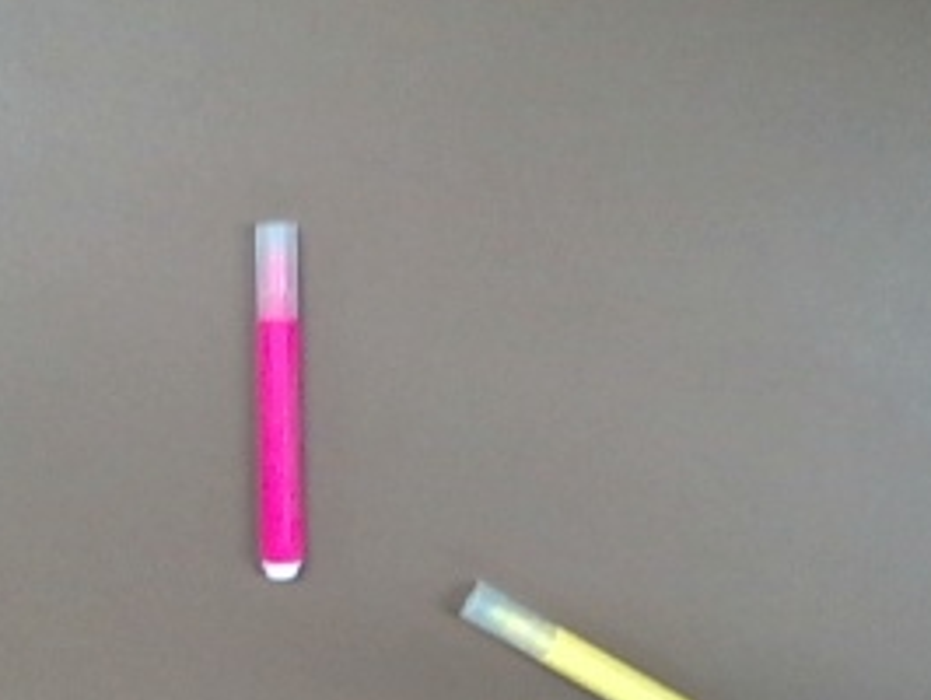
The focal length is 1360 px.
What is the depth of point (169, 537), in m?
0.518
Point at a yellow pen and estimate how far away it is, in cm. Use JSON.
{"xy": [495, 614], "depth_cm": 52.0}
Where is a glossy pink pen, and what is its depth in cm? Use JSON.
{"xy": [278, 239], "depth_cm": 50.0}
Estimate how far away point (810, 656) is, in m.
0.533
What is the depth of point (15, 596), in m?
0.518
